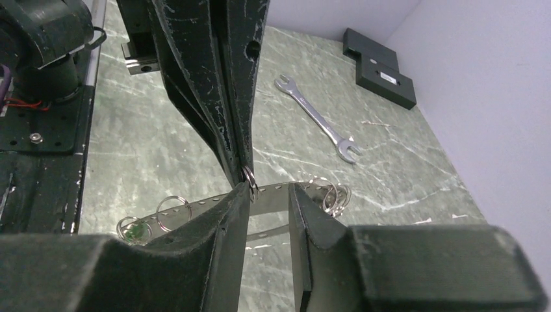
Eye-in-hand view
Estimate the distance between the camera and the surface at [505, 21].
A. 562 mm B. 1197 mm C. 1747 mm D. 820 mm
A
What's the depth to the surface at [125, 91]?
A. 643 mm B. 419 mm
B
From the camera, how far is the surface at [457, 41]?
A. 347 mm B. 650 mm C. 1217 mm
B
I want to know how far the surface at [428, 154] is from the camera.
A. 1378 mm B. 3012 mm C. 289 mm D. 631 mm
D
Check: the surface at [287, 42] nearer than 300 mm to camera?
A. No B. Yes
A
